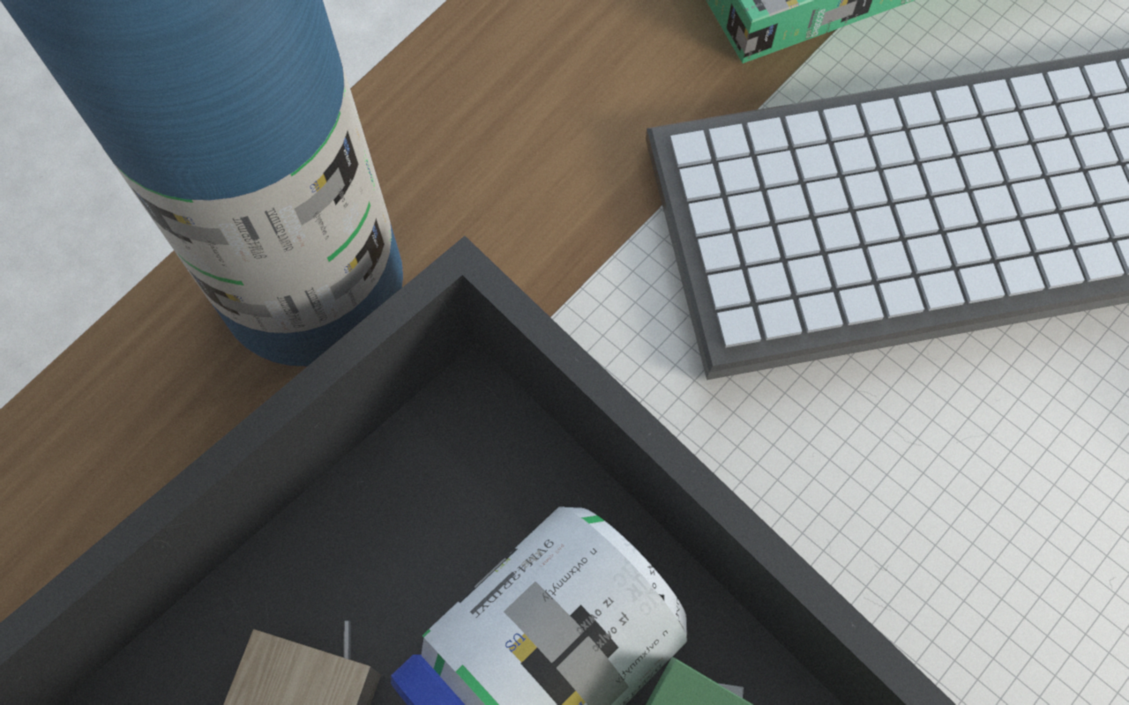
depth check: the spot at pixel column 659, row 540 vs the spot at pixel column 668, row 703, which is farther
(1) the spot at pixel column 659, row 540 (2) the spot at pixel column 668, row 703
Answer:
(1) the spot at pixel column 659, row 540
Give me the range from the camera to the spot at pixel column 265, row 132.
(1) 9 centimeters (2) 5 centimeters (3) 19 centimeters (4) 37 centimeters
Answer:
(4) 37 centimeters
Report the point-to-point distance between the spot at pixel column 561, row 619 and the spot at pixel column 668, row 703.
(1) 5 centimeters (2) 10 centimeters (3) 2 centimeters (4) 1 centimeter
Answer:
(1) 5 centimeters
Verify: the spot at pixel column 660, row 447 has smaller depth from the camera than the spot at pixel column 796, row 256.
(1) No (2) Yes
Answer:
(2) Yes
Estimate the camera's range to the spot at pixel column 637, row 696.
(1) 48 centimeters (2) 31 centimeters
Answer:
(1) 48 centimeters
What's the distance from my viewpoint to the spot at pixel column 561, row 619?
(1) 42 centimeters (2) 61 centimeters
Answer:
(1) 42 centimeters
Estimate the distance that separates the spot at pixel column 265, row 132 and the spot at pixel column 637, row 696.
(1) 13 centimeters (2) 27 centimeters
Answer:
(2) 27 centimeters
